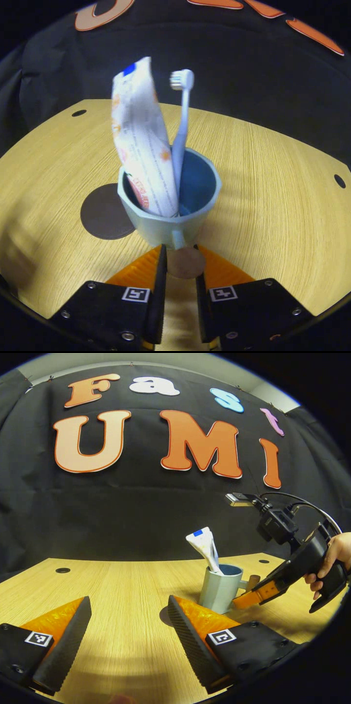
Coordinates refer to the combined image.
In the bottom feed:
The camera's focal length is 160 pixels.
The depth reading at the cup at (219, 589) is 11.6 inches.
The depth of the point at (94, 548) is 21.7 inches.
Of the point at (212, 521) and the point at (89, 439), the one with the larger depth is the point at (212, 521).
